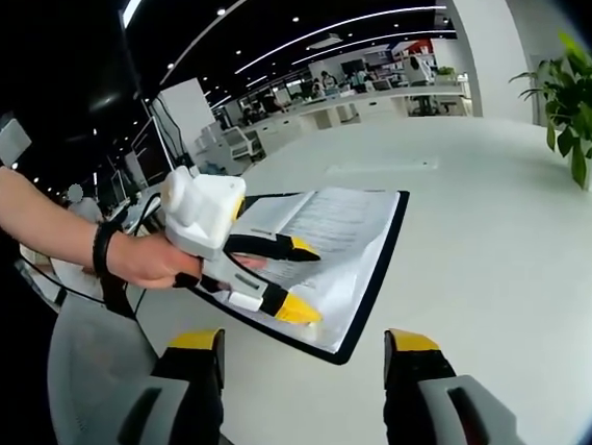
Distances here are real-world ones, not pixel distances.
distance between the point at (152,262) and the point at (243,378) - 16 cm
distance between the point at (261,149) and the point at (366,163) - 312 cm
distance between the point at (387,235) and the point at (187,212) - 26 cm
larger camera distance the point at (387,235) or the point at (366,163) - the point at (366,163)
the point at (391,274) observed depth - 24 cm
